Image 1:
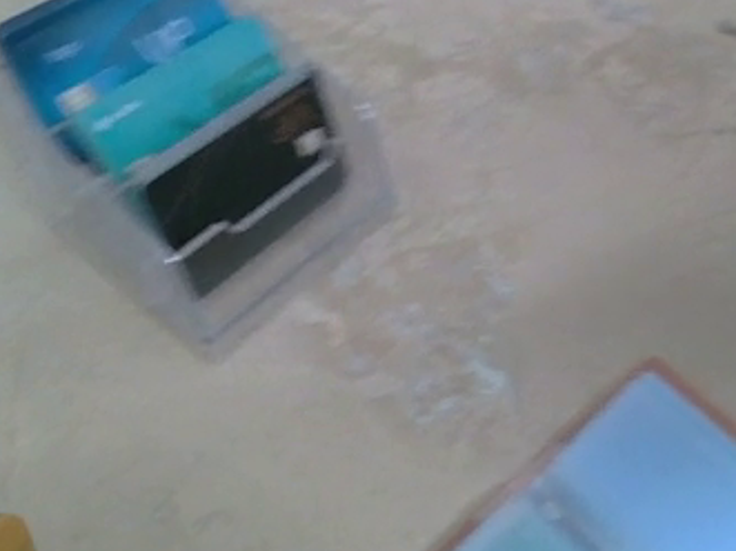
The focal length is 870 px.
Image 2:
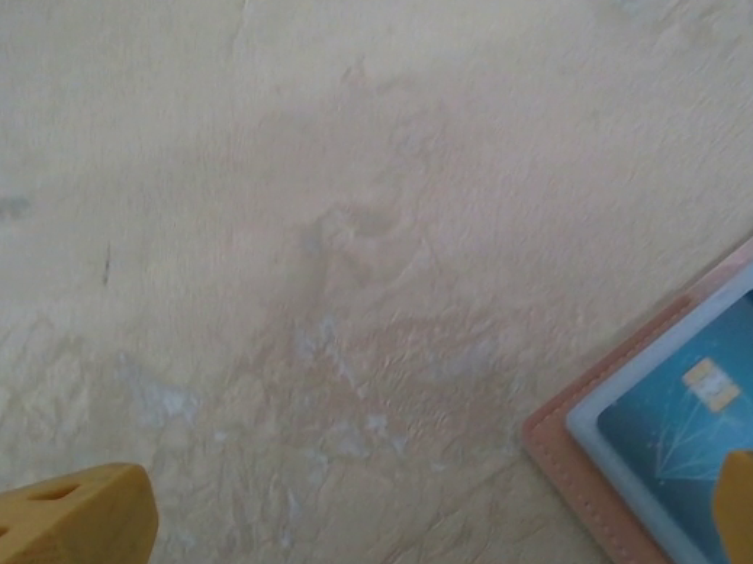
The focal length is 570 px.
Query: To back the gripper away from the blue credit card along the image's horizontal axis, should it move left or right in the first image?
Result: right
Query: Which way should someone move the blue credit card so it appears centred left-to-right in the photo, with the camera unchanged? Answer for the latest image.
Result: left
